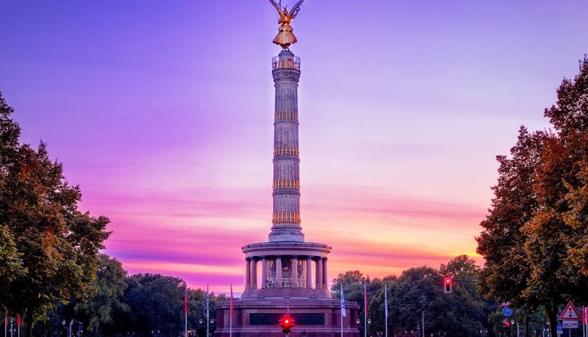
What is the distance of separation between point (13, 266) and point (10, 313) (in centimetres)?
1227

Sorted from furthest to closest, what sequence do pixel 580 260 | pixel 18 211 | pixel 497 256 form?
pixel 497 256
pixel 18 211
pixel 580 260

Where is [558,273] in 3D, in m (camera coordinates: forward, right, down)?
(43.03, 12.47, 4.96)

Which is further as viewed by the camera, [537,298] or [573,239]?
[537,298]

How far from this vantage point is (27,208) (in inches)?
1889

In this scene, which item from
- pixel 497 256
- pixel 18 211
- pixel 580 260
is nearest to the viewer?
pixel 580 260

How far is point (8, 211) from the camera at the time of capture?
46656mm

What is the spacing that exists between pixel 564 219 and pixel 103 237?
32250 millimetres

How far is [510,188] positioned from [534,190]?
11948 mm

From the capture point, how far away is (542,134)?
57.4 m

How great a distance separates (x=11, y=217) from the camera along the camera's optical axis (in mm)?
46594

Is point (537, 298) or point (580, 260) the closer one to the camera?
point (580, 260)

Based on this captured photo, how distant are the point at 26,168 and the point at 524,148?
30.7 meters

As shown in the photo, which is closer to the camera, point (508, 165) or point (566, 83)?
point (566, 83)

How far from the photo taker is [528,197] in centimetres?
5644

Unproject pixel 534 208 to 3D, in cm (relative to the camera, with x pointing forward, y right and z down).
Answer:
(5575, 1471, 245)

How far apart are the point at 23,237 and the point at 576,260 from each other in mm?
26150

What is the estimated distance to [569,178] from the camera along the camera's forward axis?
4478 cm

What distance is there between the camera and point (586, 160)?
3994cm

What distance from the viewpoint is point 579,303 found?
48.2m

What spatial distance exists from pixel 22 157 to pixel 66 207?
378 inches

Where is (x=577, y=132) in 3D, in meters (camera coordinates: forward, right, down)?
(43.94, 13.65, -1.71)

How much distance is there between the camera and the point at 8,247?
40531 mm
